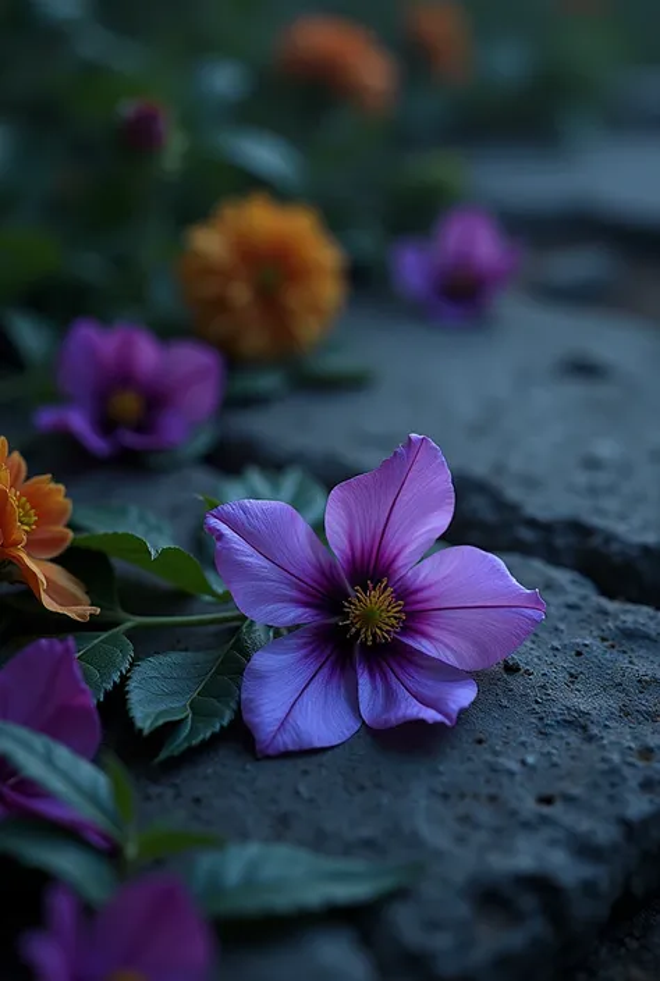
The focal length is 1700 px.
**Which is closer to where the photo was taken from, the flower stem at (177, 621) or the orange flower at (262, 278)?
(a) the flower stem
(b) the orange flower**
(a) the flower stem

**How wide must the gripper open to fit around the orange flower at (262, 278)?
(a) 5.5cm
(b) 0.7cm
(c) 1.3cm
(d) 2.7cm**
(a) 5.5cm

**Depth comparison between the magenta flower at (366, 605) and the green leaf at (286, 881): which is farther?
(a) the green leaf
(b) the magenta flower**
(b) the magenta flower

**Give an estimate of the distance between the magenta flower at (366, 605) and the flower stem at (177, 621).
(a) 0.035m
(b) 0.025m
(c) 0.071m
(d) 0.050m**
(d) 0.050m

